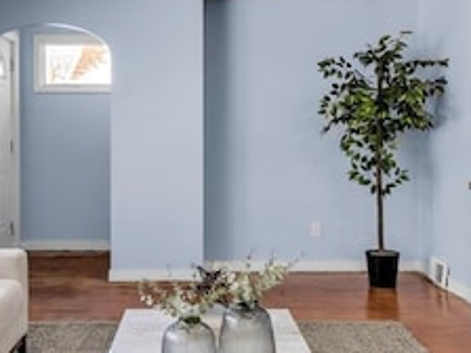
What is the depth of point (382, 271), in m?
4.871
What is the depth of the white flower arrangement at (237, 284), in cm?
215.6
